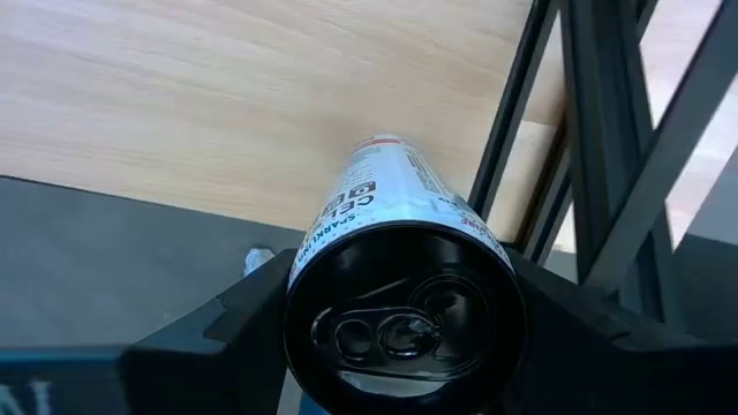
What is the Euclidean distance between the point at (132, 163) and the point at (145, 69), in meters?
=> about 0.059 m
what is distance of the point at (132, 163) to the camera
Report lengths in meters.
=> about 0.234 m
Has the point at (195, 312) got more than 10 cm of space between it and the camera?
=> no
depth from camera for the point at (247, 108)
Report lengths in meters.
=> about 0.221 m
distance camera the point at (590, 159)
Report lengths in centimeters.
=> about 13.6 cm
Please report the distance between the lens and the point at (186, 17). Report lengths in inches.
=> about 7.9 in
